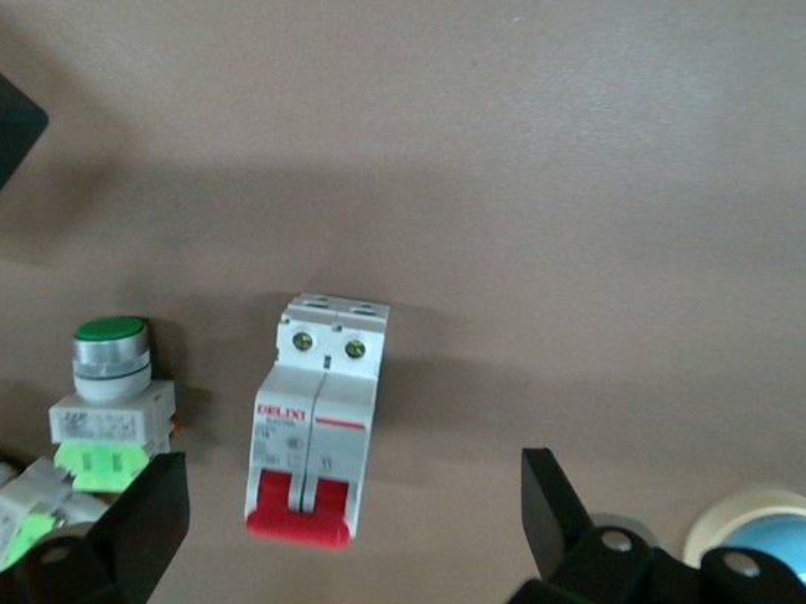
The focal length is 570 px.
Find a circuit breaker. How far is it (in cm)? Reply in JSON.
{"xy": [314, 436], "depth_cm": 17.4}
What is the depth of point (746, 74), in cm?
20.8
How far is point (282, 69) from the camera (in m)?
0.214
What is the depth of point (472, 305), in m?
0.229
